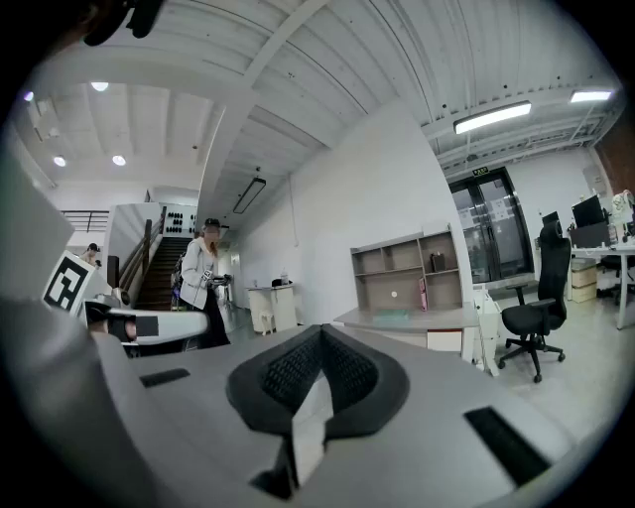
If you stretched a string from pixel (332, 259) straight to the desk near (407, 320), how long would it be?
around 3.5 ft

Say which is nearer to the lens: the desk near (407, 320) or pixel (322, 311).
the desk near (407, 320)

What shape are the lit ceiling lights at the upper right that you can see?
Long and rectangular.

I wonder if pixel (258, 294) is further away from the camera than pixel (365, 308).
yes

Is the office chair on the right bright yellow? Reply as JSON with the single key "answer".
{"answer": "no"}

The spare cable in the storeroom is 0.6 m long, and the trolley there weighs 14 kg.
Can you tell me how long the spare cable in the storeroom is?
The spare cable in the storeroom is 0.6 m long.

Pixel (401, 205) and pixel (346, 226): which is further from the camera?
pixel (346, 226)

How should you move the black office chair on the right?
Roll it gently on its wheels.

